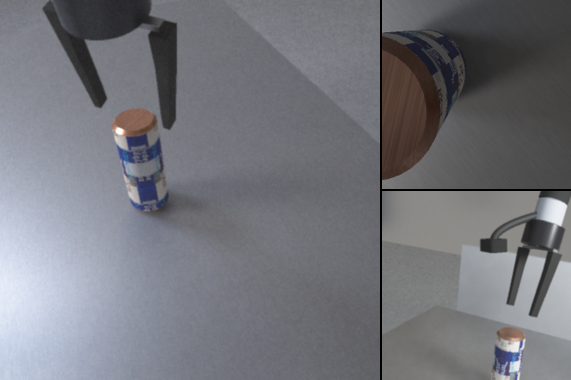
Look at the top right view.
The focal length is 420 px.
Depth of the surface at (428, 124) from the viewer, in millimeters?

That's 143 millimeters.

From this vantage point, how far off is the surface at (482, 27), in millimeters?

The camera is 268 millimeters from the surface at (482, 27).

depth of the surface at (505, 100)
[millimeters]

276 millimeters, roughly.

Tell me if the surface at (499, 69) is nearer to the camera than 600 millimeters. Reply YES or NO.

YES

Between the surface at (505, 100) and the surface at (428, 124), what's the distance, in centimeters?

Best guess: 13.7 centimeters.

